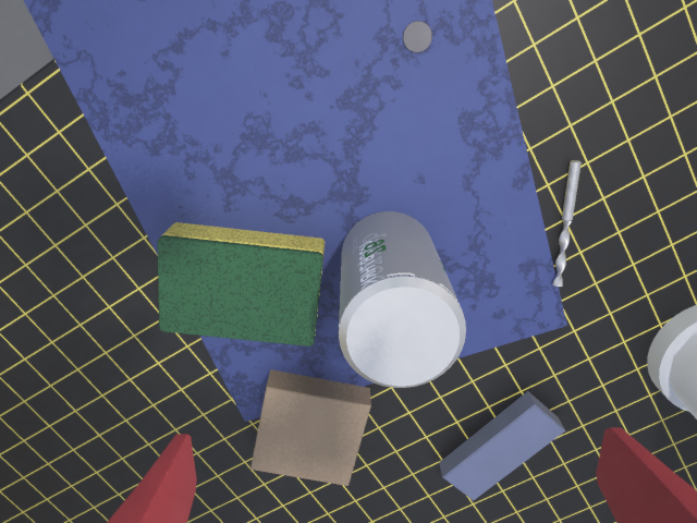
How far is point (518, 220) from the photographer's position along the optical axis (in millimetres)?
375

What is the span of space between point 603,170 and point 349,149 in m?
0.175

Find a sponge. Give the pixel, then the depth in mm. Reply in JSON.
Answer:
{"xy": [239, 283], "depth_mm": 356}

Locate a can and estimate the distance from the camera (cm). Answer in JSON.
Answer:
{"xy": [396, 303], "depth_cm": 26.4}

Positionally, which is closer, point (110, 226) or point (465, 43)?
point (465, 43)

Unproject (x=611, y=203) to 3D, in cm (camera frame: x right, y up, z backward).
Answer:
(18.4, 4.1, -37.1)

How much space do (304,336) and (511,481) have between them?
0.241 metres

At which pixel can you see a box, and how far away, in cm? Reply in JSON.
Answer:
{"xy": [310, 427], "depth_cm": 41.2}

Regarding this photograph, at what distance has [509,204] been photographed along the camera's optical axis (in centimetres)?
37.1

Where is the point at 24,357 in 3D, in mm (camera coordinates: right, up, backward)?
(-256, -76, -418)

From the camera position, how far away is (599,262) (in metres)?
0.387

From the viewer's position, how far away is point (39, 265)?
0.389 meters

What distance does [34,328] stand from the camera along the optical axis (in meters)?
0.409

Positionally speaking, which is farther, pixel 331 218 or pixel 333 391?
pixel 333 391

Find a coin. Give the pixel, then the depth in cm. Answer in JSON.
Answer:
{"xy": [417, 36], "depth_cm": 32.9}

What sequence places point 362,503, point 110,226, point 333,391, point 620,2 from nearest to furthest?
point 620,2 < point 110,226 < point 333,391 < point 362,503

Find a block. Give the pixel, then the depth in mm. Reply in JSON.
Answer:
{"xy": [501, 446], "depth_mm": 425}

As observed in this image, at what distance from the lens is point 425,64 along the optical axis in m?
0.337

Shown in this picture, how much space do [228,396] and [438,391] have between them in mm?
171

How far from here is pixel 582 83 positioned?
13.44 inches

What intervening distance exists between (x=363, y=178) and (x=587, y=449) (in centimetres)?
30.3

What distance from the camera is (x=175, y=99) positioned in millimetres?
345
